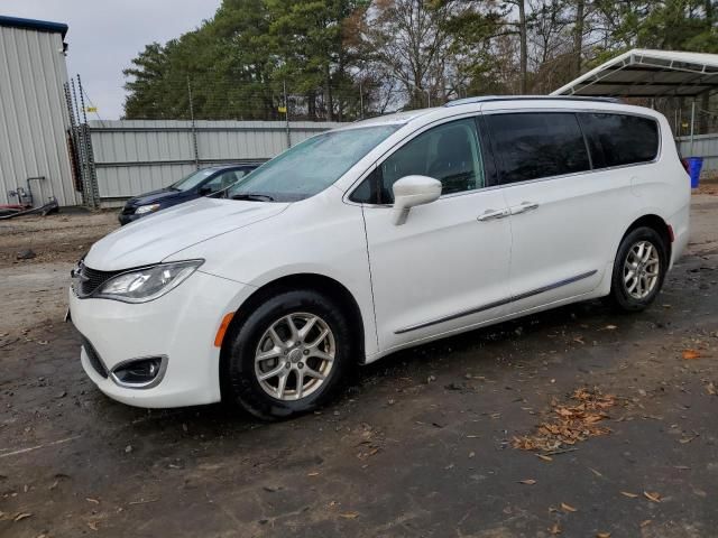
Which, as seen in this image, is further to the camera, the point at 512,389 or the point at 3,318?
the point at 3,318

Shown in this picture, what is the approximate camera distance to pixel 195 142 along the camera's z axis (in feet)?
62.1

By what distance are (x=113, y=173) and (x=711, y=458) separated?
18261mm

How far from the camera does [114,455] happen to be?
2.93m

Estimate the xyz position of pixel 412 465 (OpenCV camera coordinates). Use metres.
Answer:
(0.25, 0.92, 2.70)

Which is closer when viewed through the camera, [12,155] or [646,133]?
[646,133]

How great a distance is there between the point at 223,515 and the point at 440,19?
2851 cm

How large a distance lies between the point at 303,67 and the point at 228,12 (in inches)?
410

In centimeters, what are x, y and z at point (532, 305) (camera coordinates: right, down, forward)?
(122, 26, 406)

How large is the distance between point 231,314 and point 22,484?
1.23 metres

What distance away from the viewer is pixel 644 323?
15.2ft

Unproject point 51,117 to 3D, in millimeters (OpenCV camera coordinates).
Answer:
(-9638, -4757, 18109)

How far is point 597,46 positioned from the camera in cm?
2373

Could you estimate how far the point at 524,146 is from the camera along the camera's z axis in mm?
4031

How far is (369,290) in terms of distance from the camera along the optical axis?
130 inches

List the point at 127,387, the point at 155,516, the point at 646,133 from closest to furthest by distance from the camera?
the point at 155,516 < the point at 127,387 < the point at 646,133

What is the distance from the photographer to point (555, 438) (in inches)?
113

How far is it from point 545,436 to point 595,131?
259 centimetres

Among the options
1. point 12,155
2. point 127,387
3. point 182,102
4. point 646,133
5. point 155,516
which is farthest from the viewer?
point 182,102

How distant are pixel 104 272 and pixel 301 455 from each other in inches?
54.2

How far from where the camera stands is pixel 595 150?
4387 mm

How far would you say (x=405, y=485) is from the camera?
254cm

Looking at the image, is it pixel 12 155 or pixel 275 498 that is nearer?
pixel 275 498
